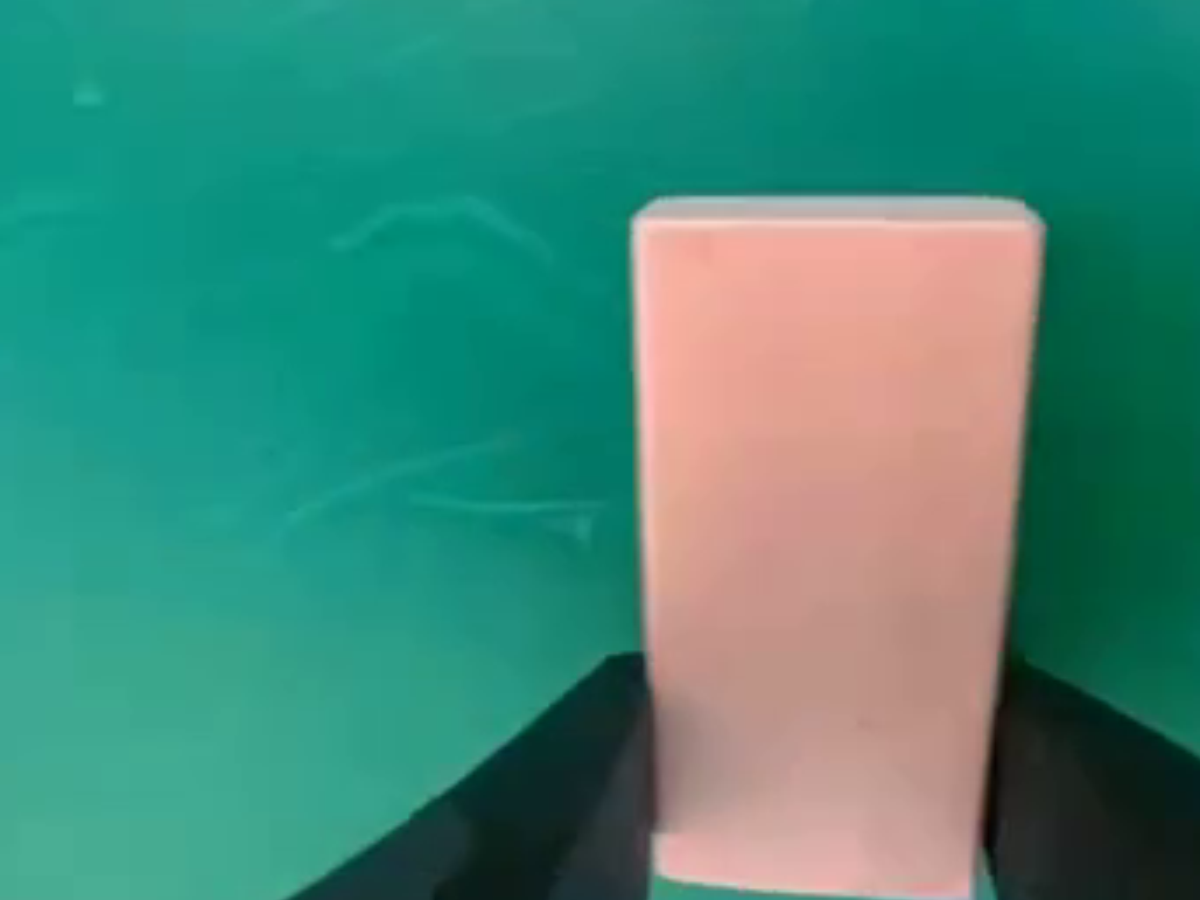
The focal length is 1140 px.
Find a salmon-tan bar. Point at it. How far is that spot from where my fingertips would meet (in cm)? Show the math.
Where the fingertips would meet: pixel (805, 697), depth: about 10.9 cm
Salmon-tan bar: pixel (834, 309), depth: about 8.3 cm
Forward = object depth - fingertip depth = 8.3 - 10.9 = -2.6 cm
Right of the fingertips: about 0.0 cm
Down from the fingertips: about -3.3 cm
Distance = sqrt(forward^2 + right^2 + down^2) = sqrt((-2.6)^2 + 0.0^2 + (-3.3)^2) = 4.2 cm
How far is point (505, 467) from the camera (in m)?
0.107
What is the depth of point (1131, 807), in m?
0.073
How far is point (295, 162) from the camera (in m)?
0.101
